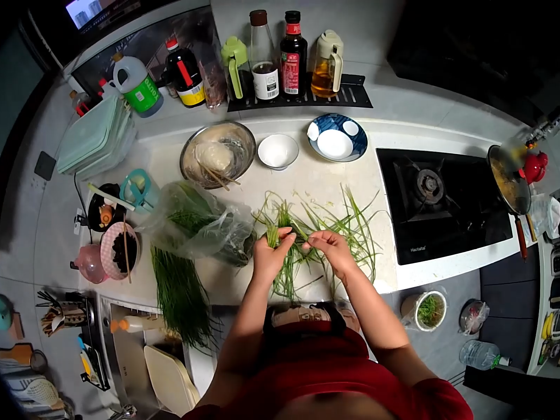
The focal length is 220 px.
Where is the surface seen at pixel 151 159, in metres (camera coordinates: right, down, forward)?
(-0.554, -0.219, 0.795)

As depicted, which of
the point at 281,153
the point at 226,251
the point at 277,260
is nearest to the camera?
the point at 277,260

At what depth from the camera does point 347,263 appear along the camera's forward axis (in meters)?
0.411

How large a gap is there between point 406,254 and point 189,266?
703mm

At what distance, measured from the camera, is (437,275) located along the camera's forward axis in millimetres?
583

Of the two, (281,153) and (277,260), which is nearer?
(277,260)

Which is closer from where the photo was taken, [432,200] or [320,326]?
[320,326]

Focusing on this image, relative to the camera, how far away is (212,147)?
2.275 ft

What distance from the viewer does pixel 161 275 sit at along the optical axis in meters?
0.565

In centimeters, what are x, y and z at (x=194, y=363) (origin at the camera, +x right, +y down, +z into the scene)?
(-28.2, 49.5, 52.6)

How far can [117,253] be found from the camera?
61.3 centimetres

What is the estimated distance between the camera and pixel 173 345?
28.27 inches

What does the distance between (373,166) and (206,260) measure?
2.144 feet

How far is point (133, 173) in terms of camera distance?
663 mm

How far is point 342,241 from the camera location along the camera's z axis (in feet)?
1.438

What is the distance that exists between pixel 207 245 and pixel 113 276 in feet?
1.424

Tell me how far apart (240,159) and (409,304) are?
1408mm

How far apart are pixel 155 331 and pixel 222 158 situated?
0.823 m

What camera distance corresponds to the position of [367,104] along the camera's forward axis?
521 mm

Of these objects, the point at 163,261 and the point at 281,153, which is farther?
the point at 281,153

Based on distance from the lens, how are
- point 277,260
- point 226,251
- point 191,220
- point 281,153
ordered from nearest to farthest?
point 277,260
point 226,251
point 191,220
point 281,153

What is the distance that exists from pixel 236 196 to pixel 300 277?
1.078 feet

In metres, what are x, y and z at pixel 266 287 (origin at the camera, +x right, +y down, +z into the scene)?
(-0.027, 0.146, 0.390)
